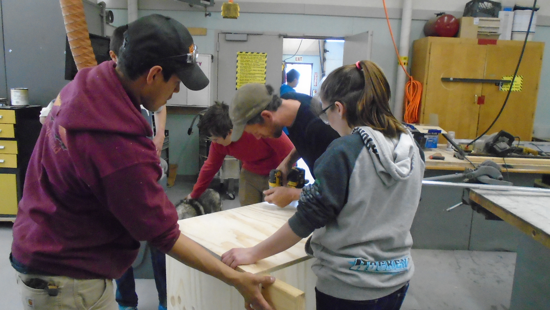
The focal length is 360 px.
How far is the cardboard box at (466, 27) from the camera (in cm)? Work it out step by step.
Edge pixels: (467, 16), (467, 38)
Real size ≈ 24.9 cm
Size in pixels = 38 - 16 = 22 px
Distance from the camera = focal length * real size / size in pixels = 360 * 24.9 / 22 = 407.5 cm
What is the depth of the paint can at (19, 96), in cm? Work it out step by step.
Edge pixels: (10, 97), (28, 97)
Real size ≈ 15.9 cm
Size in pixels = 28 - 10 = 18 px
Distance from the camera = focal length * real size / size in pixels = 360 * 15.9 / 18 = 318.0 cm
